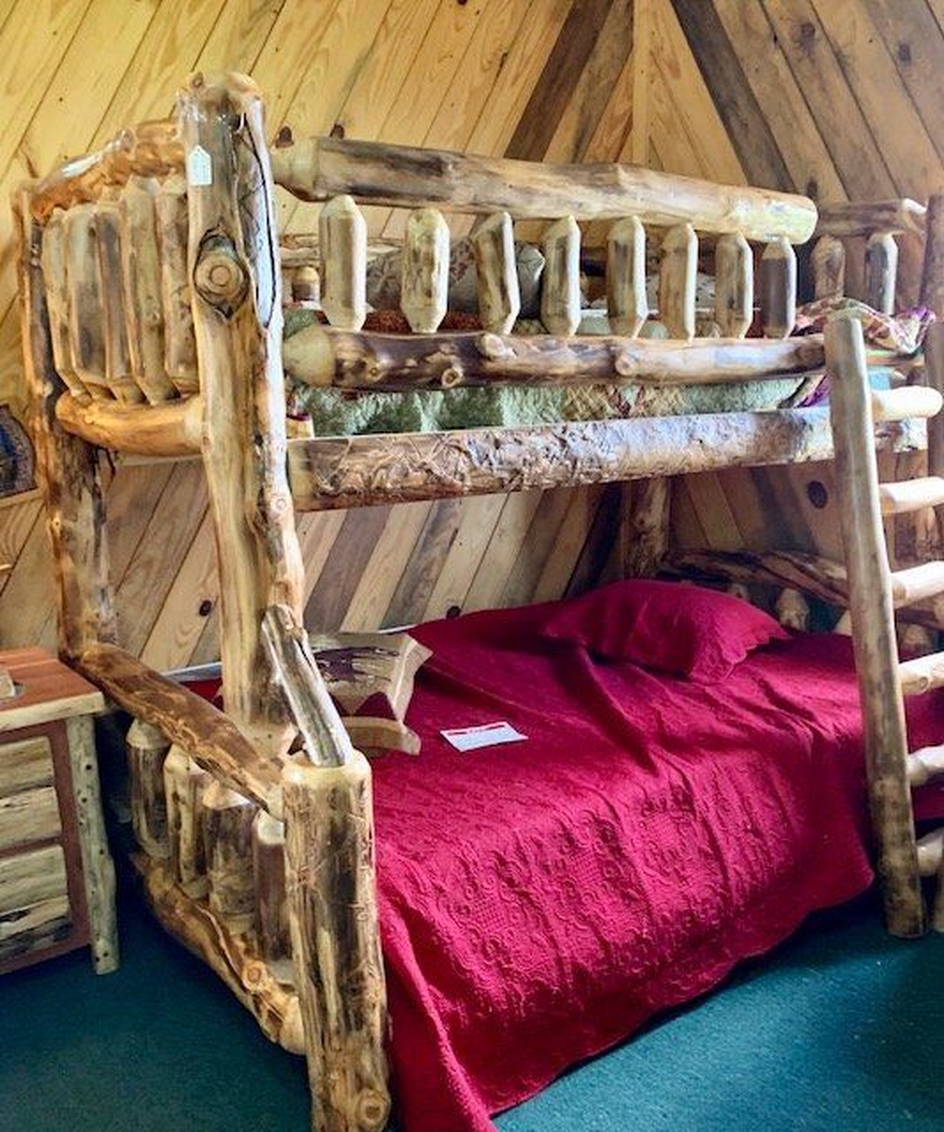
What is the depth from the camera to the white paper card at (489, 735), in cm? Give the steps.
Edge pixels: (447, 742), (519, 731)
Physical span across the view ≈ 14.2 cm
Apparent span = √((519 - 447)² + (742 - 731)²) = 73 px
Focal length ≈ 1080 px
Depth = focal length × physical span / apparent span = 1080 × 14.2 / 73 = 210.1 cm
